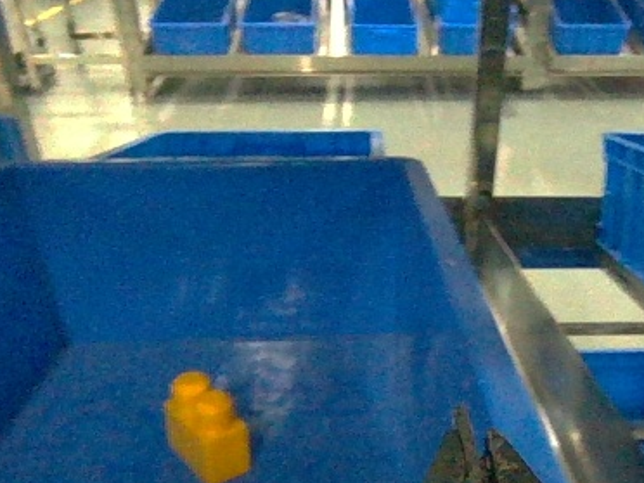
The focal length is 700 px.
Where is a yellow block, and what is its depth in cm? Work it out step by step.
Position in the image: (208, 437)
Edges: (176, 376), (231, 479)
Size in pixels = sqrt((231 - 176)^2 + (479 - 376)^2) = 117 px
Physical size ≈ 7.9 cm
Distance from the camera = focal length * physical size / size in pixels = 700 * 7.9 / 117 = 47.3 cm
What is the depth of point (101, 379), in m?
0.59
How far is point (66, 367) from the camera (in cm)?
60.3
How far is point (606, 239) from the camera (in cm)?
103.1
